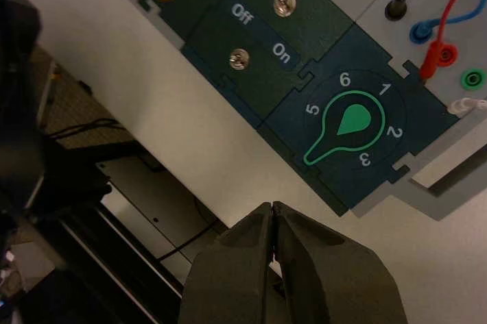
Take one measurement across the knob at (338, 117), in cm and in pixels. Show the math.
Actual span ≈ 3.9 cm
Opposite edges: (333, 98), (348, 151)
Span in pixels = √((348 - 333)² + (151 - 98)²) = 55 px
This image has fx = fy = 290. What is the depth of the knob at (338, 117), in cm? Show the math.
Depth = focal length · actual span / span in pixels = 290 · 3.9 / 55 = 20.6 cm
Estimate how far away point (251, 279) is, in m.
0.071
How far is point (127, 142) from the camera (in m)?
0.618
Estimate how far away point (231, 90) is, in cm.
24.8
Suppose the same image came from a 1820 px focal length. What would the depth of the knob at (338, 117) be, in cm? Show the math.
Depth = focal length · actual span / span in pixels = 1820 · 3.9 / 55 = 129.1 cm
